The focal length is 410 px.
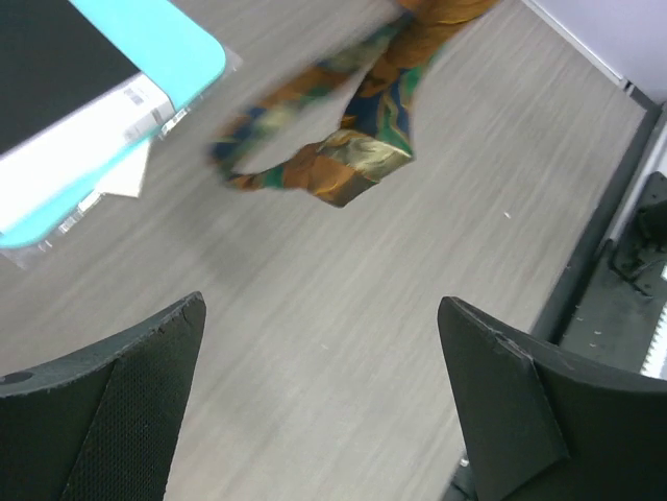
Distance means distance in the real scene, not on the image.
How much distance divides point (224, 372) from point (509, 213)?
1.248 feet

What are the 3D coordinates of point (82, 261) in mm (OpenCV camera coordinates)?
(-224, 8, 360)

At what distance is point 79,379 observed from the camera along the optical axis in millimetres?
75

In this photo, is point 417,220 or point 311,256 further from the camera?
point 417,220

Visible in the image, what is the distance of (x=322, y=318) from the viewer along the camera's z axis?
1.324 ft

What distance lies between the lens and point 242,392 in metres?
0.363

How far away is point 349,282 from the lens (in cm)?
42.3

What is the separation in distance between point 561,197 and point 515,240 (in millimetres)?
109

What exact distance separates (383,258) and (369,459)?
197 millimetres

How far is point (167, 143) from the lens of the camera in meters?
0.416

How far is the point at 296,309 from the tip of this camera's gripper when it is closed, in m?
0.255

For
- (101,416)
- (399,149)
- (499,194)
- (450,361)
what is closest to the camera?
(101,416)

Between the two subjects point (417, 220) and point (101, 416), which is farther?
point (417, 220)

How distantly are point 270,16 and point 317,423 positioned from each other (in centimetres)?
47.2

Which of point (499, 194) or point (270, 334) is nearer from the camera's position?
point (270, 334)

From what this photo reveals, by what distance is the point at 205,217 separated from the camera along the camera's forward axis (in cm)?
40.3

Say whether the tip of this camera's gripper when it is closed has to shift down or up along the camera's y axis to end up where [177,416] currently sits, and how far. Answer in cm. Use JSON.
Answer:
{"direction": "down", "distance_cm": 3.1}

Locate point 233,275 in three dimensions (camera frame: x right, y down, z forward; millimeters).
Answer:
(-96, 21, 393)

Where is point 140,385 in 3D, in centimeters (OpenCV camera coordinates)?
(-4.6, 3.1, 9.6)

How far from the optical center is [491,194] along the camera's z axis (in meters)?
0.510

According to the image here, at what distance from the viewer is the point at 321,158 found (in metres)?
0.196

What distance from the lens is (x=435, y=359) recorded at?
1.384ft

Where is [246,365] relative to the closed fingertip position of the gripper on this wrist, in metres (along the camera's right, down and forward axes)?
(-0.077, 0.084, 0.222)

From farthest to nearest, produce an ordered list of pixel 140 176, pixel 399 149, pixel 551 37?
pixel 551 37, pixel 140 176, pixel 399 149

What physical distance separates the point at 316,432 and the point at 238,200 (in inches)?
9.26

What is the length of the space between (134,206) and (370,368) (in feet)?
0.903

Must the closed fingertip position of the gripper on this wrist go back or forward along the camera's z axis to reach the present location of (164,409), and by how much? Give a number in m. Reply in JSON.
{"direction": "back", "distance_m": 0.039}
